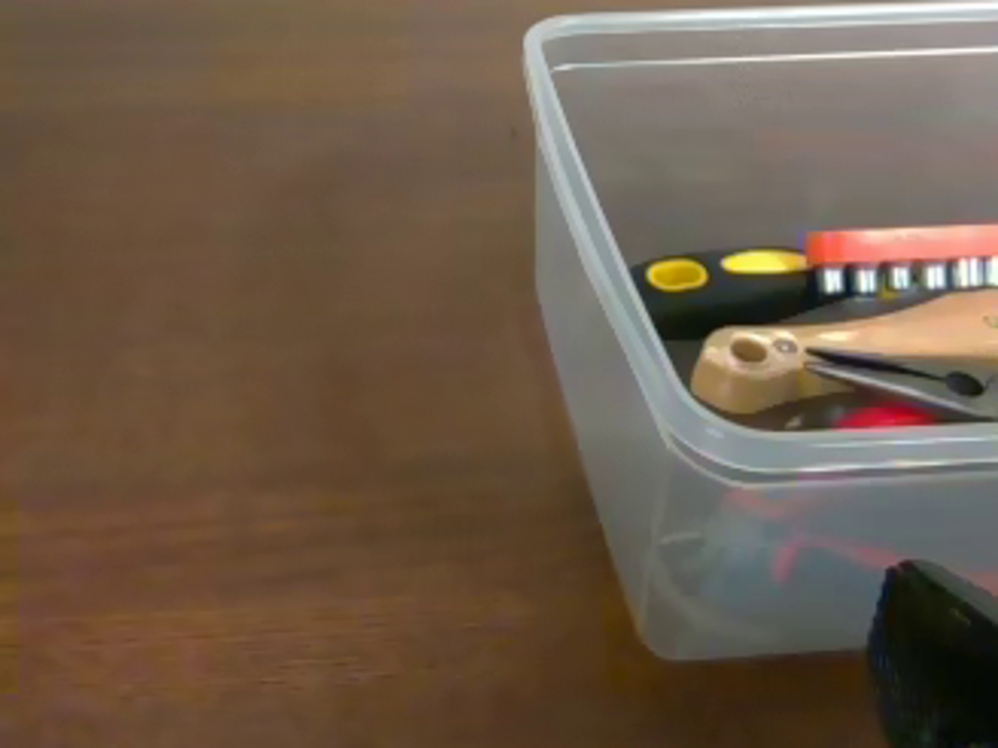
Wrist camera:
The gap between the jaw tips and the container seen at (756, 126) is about 0.289 metres.
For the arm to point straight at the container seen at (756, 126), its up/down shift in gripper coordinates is 0.034 metres down.
